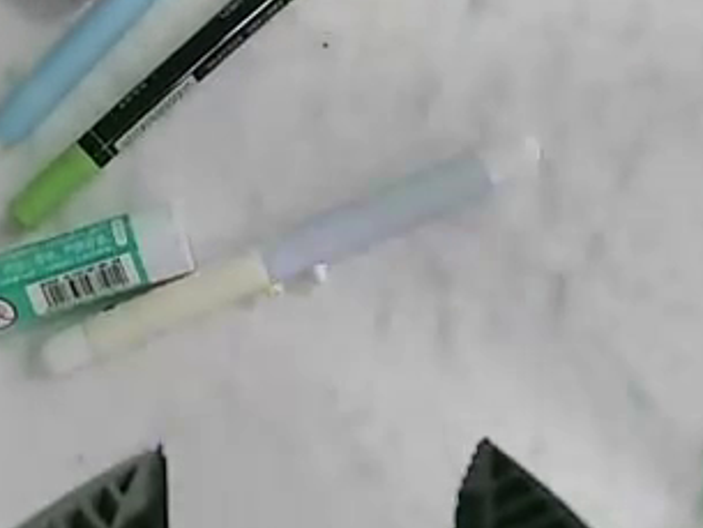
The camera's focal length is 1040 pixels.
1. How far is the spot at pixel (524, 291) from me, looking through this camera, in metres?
0.291 m
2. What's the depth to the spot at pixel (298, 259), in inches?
11.0 in
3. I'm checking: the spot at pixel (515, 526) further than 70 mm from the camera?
yep
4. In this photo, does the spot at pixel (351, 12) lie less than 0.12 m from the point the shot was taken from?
nope
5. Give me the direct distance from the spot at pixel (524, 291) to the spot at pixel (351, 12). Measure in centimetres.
8.9 cm
